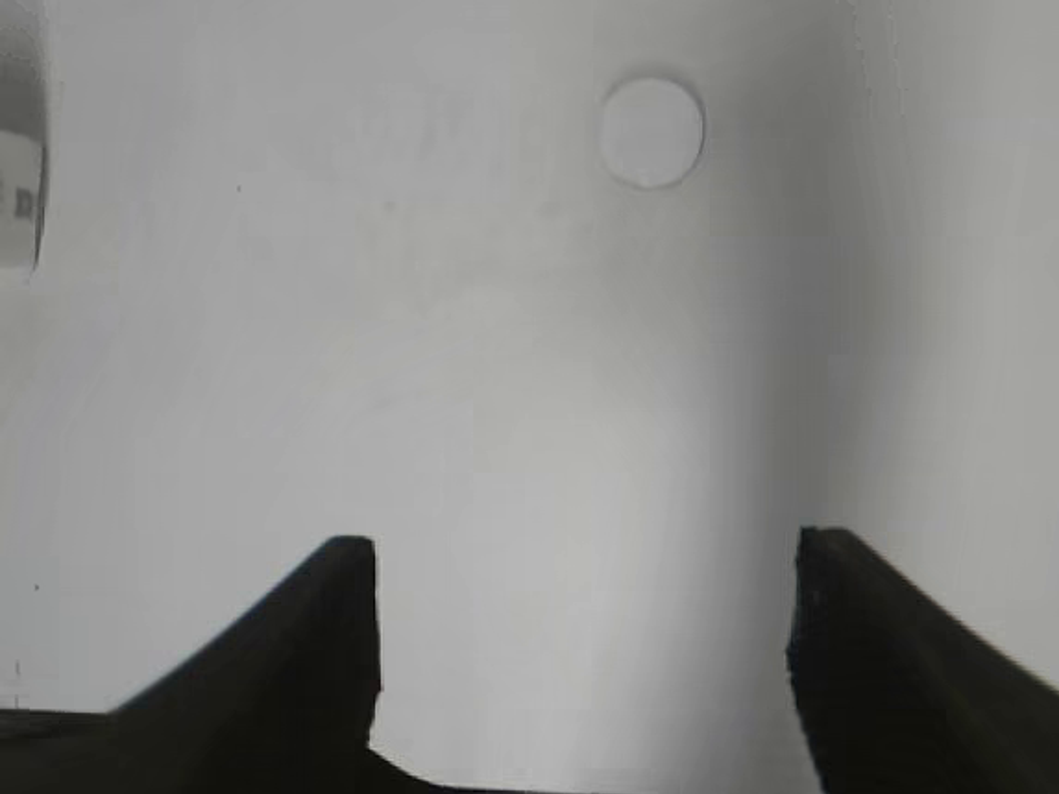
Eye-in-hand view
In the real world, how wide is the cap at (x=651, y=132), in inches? approximately 1.5 inches
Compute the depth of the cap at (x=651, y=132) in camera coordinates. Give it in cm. approximately 33.6 centimeters
